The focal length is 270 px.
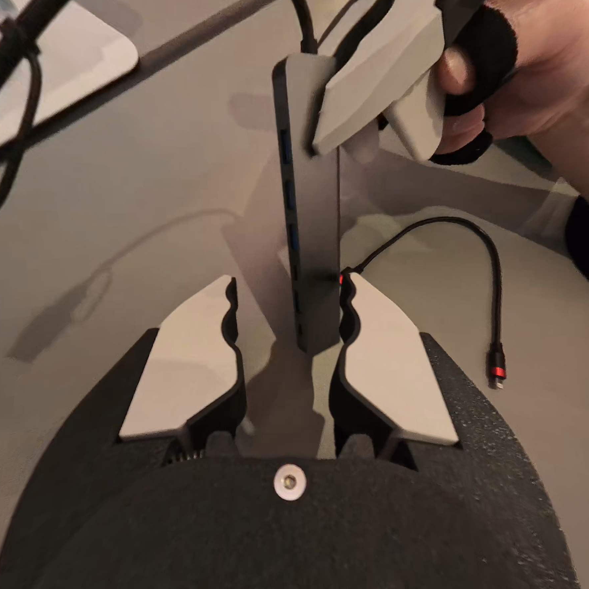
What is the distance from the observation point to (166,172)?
0.204m

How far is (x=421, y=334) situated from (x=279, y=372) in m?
0.103

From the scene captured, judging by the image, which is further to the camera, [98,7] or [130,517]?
[98,7]

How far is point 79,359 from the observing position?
0.155 m

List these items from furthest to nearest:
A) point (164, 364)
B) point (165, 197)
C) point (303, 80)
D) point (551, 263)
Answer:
point (551, 263), point (165, 197), point (303, 80), point (164, 364)

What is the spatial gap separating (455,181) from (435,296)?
4.81 inches

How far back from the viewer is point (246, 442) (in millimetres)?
156

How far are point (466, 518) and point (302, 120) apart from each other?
12.3 centimetres

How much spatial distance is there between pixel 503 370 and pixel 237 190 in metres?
0.235

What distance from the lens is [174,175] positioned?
20.4 cm

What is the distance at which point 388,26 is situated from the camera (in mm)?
97

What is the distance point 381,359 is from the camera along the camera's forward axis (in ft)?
0.265

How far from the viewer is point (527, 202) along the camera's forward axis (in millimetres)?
258

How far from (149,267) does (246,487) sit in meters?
0.166

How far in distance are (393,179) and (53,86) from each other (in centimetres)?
28.5

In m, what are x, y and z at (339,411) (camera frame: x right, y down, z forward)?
(0.012, 0.032, 0.074)

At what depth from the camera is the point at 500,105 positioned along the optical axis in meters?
0.158

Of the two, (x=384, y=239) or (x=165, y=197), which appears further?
(x=384, y=239)

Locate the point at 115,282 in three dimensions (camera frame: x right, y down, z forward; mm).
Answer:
(-116, -8, 172)

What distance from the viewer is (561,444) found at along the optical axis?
0.615 ft

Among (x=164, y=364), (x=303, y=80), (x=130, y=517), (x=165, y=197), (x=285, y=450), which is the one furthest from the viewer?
(x=165, y=197)

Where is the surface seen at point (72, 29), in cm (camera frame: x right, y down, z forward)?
(-19.2, -22.9, 23.0)

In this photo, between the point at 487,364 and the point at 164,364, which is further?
the point at 487,364
